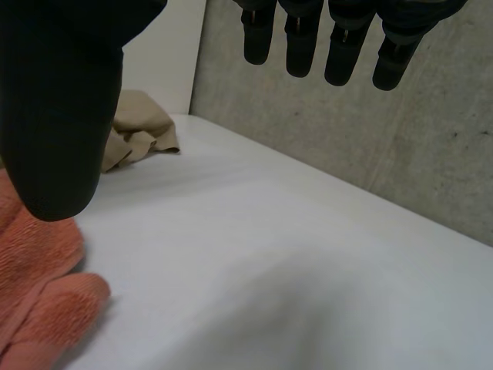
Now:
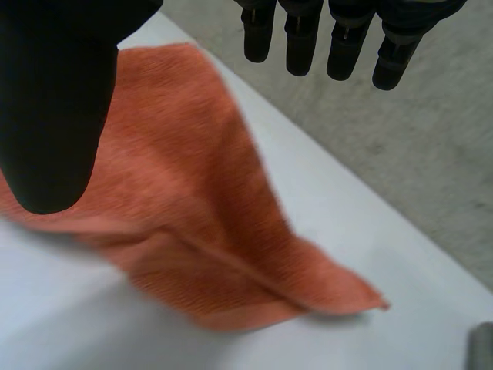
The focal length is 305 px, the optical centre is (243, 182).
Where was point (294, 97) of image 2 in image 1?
[375, 169]
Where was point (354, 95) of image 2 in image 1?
[453, 151]
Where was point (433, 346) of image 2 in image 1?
out of view
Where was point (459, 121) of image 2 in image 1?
out of view
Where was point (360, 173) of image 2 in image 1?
out of view
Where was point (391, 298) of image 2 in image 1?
out of view
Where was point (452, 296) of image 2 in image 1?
out of view
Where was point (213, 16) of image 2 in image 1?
[260, 110]
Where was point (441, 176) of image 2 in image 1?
out of view
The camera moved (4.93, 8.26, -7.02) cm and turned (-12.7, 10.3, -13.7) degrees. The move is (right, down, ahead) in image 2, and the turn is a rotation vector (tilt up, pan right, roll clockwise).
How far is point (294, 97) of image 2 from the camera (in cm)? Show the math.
Match in image 1: (375, 169)
Lens distortion: small
With the camera's turn undone = (375, 169) rotated by (12.7, -10.3, 13.7) degrees = (324, 128)
Parallax in y = 128 − 97 = 31 px
Pixels from centre = 128 − 182 = -54 px
Depth = (focal length × move down − pixels from centre × move ahead) ÷ parallax = (305 × 8.26 − (-54) × (-7.02)) ÷ 31 = (2519.3 − 379.08) ÷ 31 = 2140.22 ÷ 31 = 69.0 cm
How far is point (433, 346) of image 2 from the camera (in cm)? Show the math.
Match in image 1: out of view, so can't triangulate
Depth by eye ≈ 31.6 cm
